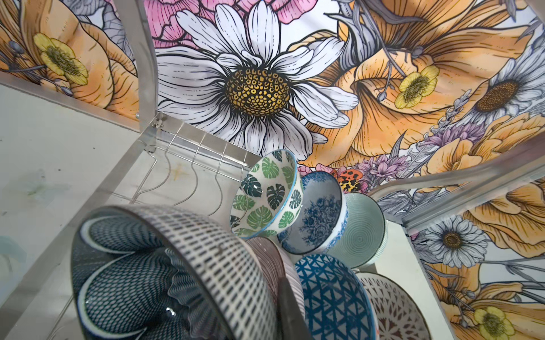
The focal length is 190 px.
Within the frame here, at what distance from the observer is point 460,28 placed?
0.827ft

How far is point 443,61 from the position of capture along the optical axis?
27.9 centimetres

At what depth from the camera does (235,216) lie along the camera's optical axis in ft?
0.892

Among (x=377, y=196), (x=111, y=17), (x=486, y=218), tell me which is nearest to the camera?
(x=111, y=17)

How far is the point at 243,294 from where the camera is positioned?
0.202ft

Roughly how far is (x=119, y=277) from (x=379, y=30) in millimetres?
362

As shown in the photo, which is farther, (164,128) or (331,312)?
(164,128)

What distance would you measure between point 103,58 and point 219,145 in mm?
202

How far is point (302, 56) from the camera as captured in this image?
27.4 centimetres

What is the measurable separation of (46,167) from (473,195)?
0.808m

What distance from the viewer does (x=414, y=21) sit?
24.6cm

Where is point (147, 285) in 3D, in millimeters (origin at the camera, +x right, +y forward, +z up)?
(-71, 113, -59)

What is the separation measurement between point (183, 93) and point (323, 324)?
0.368m

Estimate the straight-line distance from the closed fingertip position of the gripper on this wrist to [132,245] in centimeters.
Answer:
7.3

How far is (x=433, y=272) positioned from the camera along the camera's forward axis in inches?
20.22

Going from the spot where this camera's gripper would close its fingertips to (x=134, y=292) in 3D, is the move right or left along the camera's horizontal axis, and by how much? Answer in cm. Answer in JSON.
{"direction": "left", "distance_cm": 7.6}

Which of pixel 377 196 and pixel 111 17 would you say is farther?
pixel 377 196

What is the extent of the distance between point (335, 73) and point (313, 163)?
0.183 metres

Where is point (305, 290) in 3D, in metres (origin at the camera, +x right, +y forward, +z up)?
(0.049, 0.242, -0.131)

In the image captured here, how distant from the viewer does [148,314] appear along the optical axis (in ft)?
0.376

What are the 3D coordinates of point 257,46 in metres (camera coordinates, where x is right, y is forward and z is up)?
(-0.013, 0.265, 0.175)

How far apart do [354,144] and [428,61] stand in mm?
155

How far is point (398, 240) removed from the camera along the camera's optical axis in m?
0.486

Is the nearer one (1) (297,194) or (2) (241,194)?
(1) (297,194)

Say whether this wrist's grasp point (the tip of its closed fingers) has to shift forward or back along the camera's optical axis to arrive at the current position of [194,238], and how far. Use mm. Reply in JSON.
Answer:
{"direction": "back", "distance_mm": 30}

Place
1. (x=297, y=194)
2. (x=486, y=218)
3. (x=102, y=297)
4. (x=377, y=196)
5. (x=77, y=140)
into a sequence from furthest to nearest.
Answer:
(x=486, y=218), (x=377, y=196), (x=77, y=140), (x=297, y=194), (x=102, y=297)

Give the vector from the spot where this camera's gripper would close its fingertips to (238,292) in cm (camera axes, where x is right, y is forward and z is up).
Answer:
(-0.8, -3.4, 1.7)
